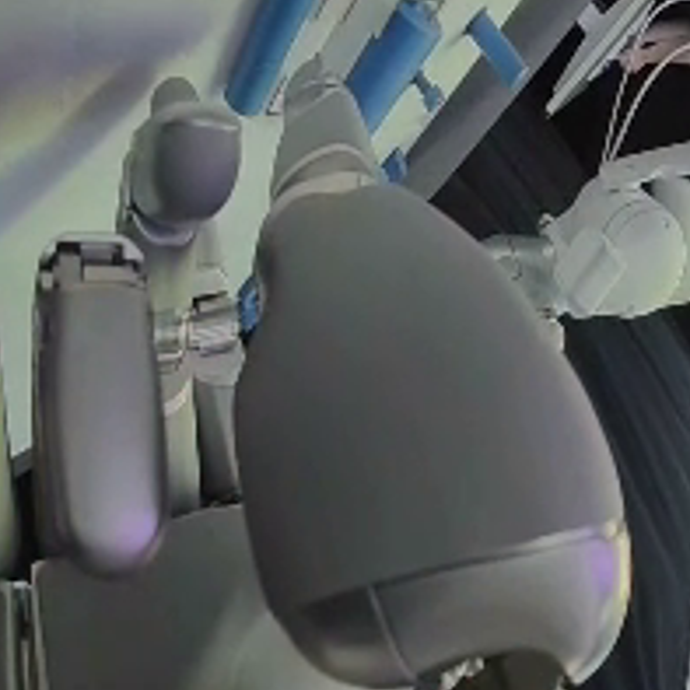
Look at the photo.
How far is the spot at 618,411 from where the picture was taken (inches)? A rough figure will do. approx. 68 inches
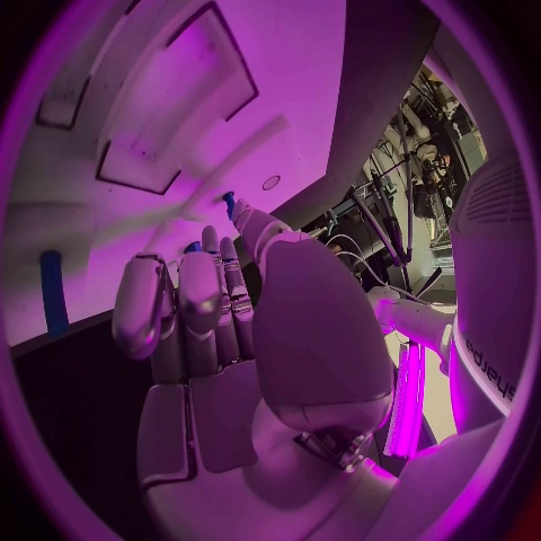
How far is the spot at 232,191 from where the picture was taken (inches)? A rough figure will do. approx. 5 inches
